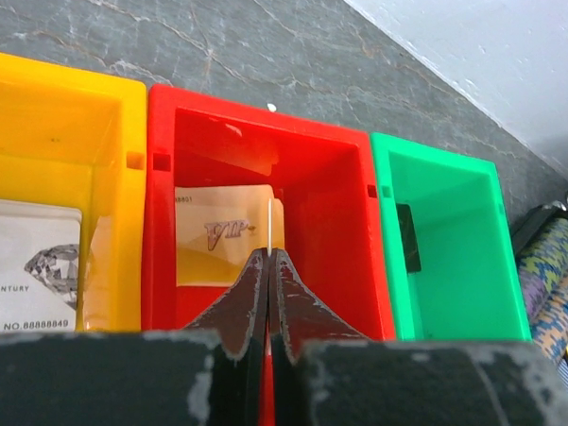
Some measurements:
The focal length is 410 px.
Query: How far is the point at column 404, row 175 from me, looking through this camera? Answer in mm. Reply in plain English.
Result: The camera is separated from the point at column 404, row 175 by 266 mm.
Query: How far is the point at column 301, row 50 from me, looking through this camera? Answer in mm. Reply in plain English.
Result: The camera is separated from the point at column 301, row 50 by 327 mm.
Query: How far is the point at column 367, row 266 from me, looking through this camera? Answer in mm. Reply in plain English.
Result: The camera is separated from the point at column 367, row 266 by 208 mm.
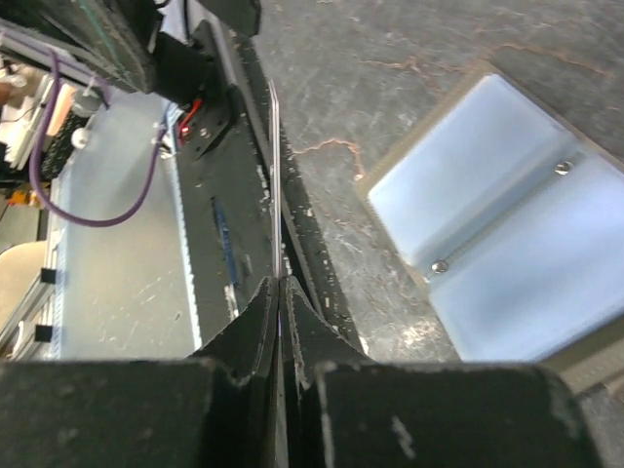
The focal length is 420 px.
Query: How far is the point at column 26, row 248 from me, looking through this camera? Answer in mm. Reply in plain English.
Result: The camera is separated from the point at column 26, row 248 by 1292 mm.
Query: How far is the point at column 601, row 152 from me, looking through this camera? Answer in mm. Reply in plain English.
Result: The camera is separated from the point at column 601, row 152 by 190 mm.
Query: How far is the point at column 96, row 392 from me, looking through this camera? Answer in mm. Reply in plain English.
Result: The camera is separated from the point at column 96, row 392 by 31 mm.
